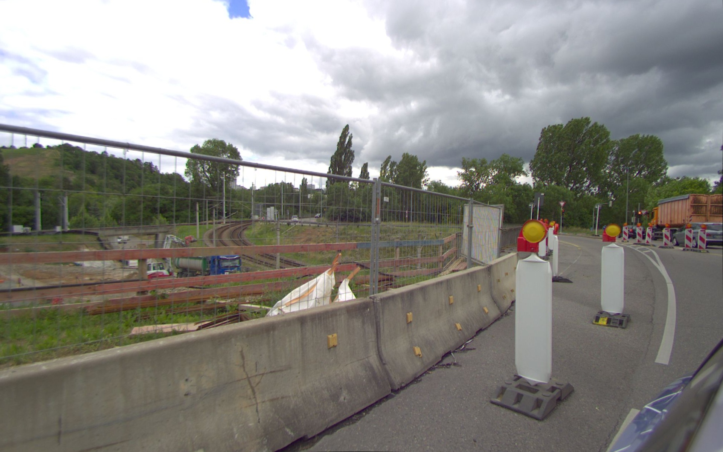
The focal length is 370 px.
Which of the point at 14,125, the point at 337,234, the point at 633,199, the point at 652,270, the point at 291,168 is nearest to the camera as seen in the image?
the point at 14,125

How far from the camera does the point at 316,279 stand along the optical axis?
808 centimetres

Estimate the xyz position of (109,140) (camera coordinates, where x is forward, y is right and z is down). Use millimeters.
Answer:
(2315, -1533, -485)

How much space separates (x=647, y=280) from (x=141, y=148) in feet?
40.7

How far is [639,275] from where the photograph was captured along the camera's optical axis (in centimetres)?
1101

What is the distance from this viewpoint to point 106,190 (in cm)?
238

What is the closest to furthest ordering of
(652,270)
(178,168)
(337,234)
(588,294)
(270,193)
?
(178,168) → (270,193) → (588,294) → (652,270) → (337,234)

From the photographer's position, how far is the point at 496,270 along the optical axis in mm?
6687

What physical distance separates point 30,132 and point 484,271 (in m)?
5.70

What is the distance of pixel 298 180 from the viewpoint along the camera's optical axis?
340cm

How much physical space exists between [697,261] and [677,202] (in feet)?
76.2

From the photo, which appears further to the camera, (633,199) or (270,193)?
(633,199)

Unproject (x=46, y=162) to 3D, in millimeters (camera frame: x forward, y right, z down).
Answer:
(2113, -1754, -322)

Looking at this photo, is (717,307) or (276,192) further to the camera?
(717,307)

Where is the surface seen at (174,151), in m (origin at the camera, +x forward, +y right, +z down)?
(2.61, -1.27, -0.47)

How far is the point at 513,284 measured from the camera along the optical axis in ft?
25.9

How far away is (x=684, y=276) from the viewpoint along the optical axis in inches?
433

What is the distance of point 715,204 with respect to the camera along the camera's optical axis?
29.2 m

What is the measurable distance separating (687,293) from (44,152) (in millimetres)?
11045

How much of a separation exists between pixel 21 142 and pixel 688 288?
11996mm

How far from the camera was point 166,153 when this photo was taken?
101 inches

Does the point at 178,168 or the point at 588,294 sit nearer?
the point at 178,168

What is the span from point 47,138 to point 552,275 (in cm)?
1202
